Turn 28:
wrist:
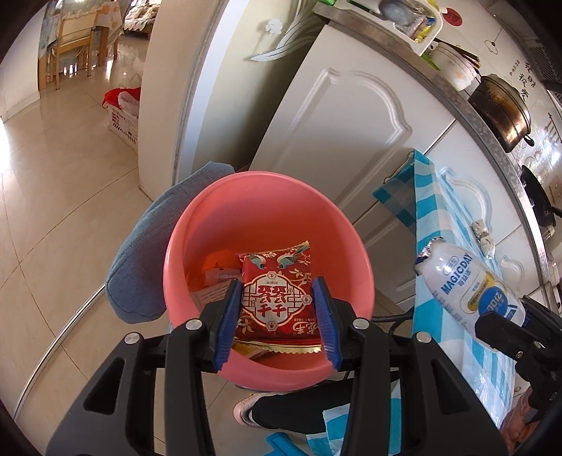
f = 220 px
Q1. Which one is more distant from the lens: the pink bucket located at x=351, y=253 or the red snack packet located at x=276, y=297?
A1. the pink bucket

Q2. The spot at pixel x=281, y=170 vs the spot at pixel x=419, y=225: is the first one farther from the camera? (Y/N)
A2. Y

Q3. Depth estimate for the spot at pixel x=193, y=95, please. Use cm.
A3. approximately 33.7 centimetres

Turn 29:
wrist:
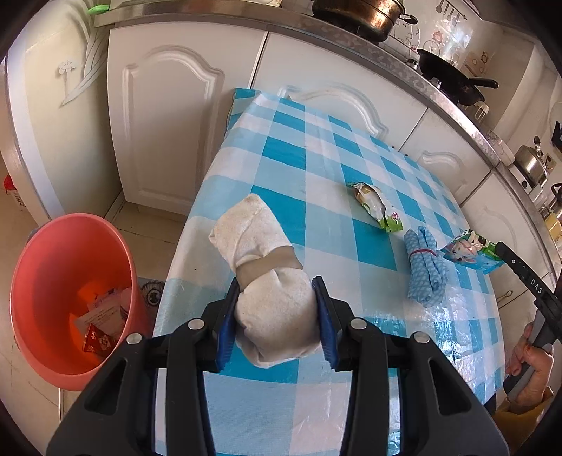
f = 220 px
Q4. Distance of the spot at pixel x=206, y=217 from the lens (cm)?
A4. approximately 16.8 centimetres

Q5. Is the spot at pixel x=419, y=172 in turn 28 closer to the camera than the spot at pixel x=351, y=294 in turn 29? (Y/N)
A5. N

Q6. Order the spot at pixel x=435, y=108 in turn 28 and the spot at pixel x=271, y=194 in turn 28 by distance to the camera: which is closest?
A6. the spot at pixel x=271, y=194 in turn 28

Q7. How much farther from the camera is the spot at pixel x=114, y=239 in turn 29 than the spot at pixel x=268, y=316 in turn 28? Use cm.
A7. 10.9 centimetres

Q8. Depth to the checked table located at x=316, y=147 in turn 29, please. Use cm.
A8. approximately 30.5 centimetres

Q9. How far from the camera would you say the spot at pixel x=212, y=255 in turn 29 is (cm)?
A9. approximately 15.1 centimetres

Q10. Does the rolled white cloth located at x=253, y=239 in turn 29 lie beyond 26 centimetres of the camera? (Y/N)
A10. N

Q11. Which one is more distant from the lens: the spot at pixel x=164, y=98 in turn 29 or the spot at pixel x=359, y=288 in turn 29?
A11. the spot at pixel x=164, y=98 in turn 29

